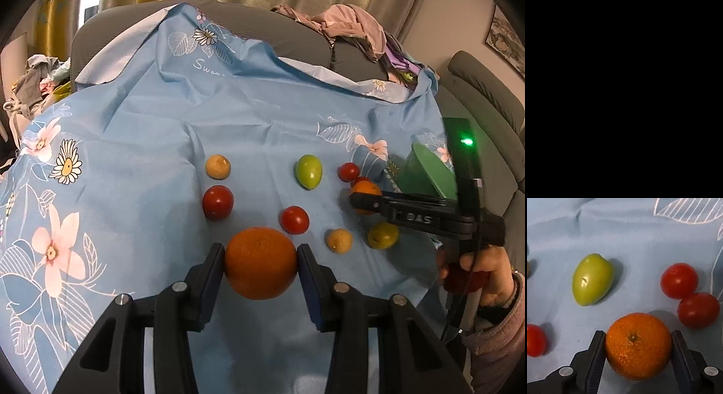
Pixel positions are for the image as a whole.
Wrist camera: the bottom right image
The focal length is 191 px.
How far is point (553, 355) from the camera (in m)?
0.146
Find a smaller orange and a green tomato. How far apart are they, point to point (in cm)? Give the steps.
Smaller orange: at (638, 347), depth ≈ 9.9 cm
Green tomato: at (592, 279), depth ≈ 14.6 cm
Gap in the image plane ≈ 5.2 cm
Depth gap = 14.6 − 9.9 = 4.7 cm
Distance = √(gap in the image plane² + depth gap²) = √(5.2² + 4.7²) = 7.0 cm
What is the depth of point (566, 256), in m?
0.200
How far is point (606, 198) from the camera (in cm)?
20.4
